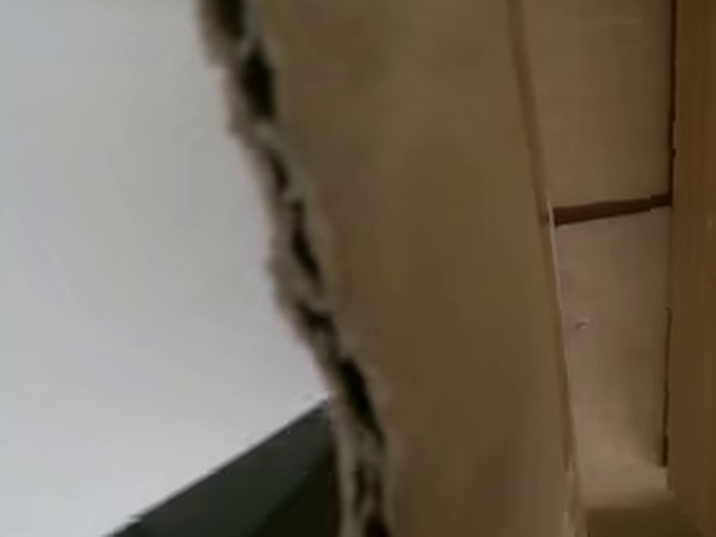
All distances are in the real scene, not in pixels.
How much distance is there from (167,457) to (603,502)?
0.099 meters

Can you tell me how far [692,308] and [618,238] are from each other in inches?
0.94

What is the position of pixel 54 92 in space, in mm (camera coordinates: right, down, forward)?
(-61, -36, 213)

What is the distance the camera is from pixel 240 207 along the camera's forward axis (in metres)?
0.218

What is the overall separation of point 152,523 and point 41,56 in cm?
15.6

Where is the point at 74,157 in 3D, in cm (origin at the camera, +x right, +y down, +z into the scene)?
(-5.8, -2.3, 21.5)

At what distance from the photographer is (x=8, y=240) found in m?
0.218

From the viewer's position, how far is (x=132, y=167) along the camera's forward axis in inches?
8.51

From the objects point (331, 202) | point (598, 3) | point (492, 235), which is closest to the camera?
point (331, 202)

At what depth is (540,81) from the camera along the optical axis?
0.212 m

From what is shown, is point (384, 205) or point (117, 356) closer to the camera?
point (384, 205)

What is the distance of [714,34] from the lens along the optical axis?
183mm

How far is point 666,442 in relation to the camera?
22.3cm

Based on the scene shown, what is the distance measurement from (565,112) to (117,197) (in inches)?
3.81

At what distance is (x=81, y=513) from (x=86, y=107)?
88 millimetres

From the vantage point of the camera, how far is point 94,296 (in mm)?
220

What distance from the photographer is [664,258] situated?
0.707 feet

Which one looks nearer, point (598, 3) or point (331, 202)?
point (331, 202)

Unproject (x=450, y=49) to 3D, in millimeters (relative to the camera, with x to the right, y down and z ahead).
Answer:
(6, -13, 59)

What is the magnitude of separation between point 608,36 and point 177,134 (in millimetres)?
94

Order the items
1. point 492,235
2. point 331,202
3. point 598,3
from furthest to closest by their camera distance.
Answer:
1. point 598,3
2. point 492,235
3. point 331,202

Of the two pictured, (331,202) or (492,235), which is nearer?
(331,202)

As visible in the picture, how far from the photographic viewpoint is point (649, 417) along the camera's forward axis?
8.73 inches
